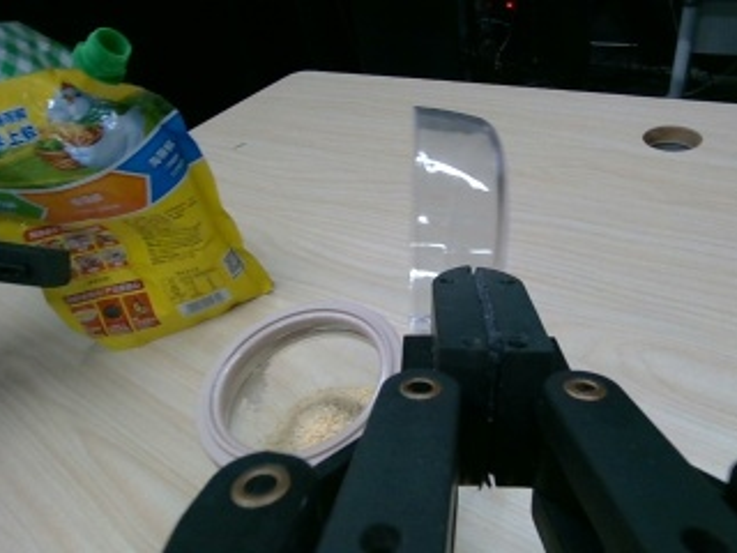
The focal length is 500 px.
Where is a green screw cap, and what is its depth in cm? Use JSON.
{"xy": [100, 54], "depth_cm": 24.5}
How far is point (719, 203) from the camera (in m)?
0.375
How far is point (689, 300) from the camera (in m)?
0.309
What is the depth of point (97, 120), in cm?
26.5
